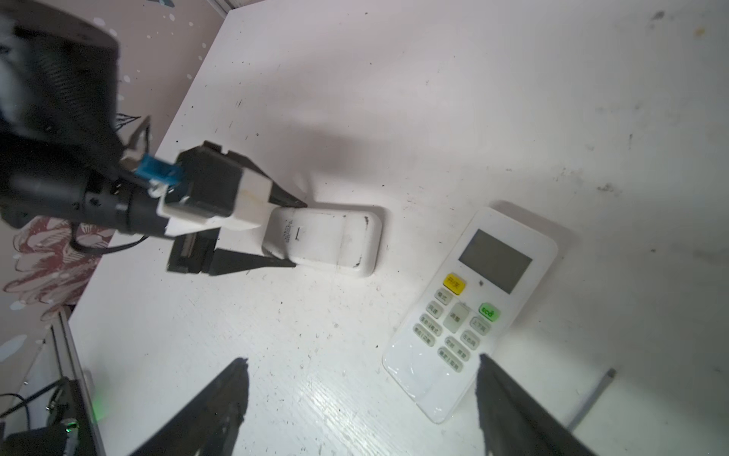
The white remote control seen at (x=494, y=266) — left of the gripper or not?
(A) No
(B) Yes
(A)
find the forward offset of the white remote control seen at (x=494, y=266) from the fingertips along the tool axis
(A) 3.6 cm
(B) 1.7 cm
(C) 7.5 cm
(D) 15.7 cm
(C)
